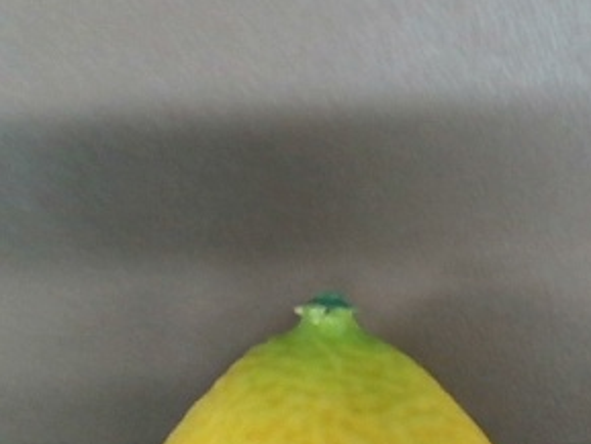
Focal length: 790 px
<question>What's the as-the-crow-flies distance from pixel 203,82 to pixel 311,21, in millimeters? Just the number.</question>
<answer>23</answer>
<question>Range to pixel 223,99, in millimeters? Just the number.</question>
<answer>145</answer>
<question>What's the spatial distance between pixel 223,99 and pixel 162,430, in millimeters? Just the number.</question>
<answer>64</answer>
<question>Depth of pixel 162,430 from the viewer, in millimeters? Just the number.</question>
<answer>157</answer>
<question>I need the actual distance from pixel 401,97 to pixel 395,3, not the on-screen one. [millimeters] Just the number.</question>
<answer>17</answer>
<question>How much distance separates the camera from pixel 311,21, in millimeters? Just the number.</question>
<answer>140</answer>
